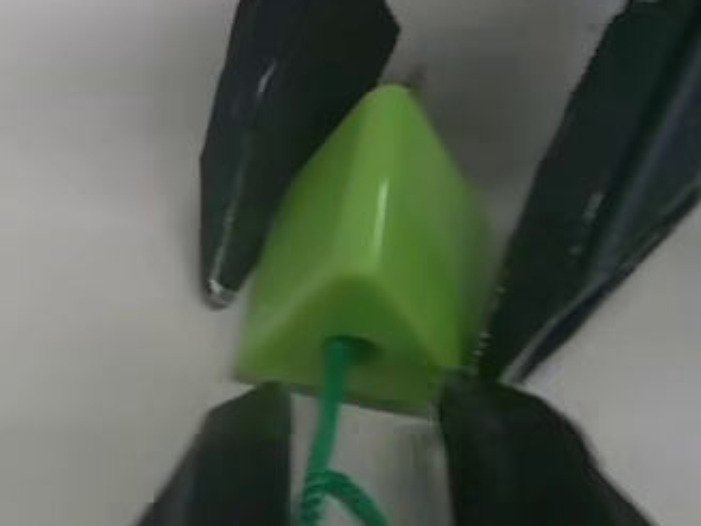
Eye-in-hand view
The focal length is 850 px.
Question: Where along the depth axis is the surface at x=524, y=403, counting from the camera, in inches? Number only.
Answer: 3.5

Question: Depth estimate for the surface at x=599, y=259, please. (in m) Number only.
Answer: 0.095

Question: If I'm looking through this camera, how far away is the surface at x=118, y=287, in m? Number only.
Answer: 0.122

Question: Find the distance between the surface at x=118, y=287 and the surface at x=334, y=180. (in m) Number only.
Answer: 0.039

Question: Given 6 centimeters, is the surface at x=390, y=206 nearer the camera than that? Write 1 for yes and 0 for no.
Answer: 0

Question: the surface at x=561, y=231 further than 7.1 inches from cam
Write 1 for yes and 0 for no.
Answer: 0

